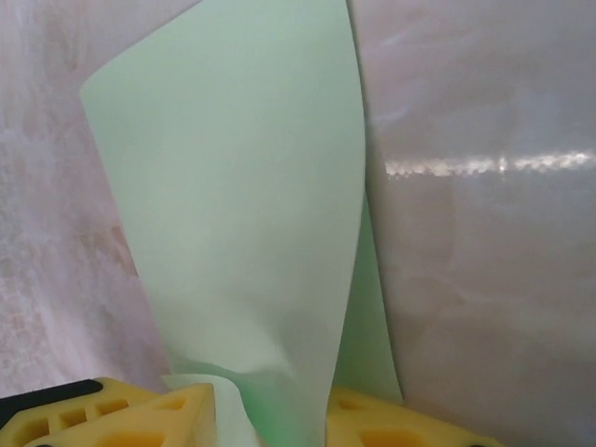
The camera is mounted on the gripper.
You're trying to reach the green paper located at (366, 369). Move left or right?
right
